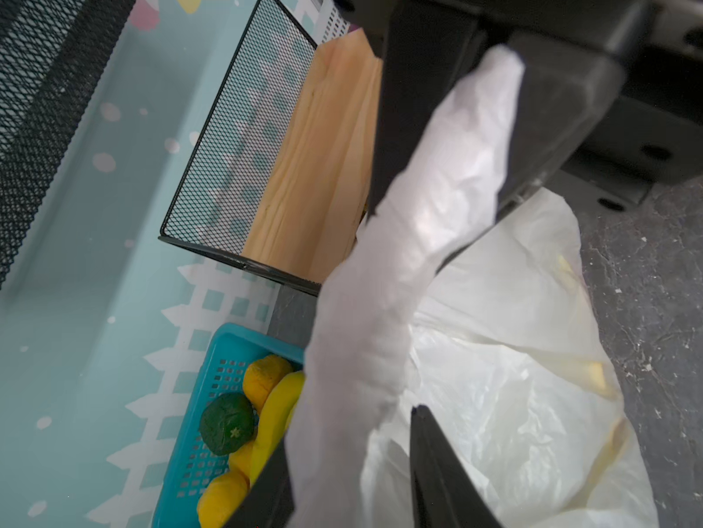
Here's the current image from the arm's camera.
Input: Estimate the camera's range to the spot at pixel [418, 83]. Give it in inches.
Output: 2.4 inches
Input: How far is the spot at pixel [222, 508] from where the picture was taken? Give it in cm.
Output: 35.9 centimetres
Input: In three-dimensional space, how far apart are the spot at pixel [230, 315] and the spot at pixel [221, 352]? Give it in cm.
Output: 9.7 centimetres
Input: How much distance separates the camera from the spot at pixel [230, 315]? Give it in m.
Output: 0.516 metres
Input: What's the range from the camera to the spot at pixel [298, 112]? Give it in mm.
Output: 363 millimetres
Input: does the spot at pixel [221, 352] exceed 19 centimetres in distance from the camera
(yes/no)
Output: Yes
